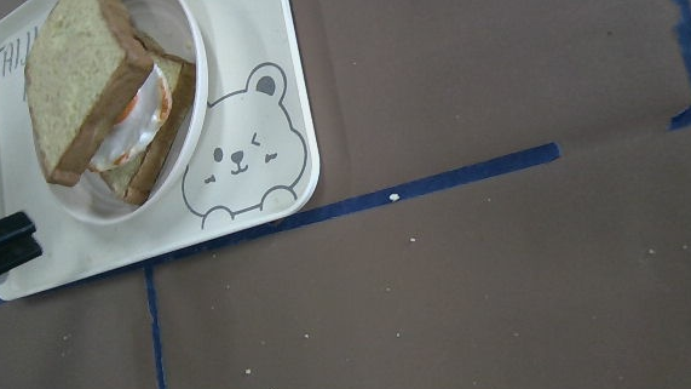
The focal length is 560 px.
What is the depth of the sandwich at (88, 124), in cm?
40.6
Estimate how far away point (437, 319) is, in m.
0.33
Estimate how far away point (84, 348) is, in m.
0.47
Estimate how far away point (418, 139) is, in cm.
33.8
